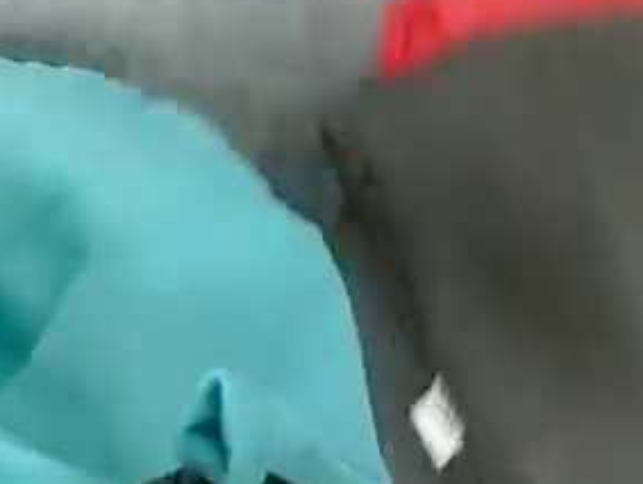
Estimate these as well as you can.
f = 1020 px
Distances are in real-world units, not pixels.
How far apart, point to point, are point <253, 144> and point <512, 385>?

9.3 cm

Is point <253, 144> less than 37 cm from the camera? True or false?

True

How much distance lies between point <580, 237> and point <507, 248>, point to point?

1.9 cm

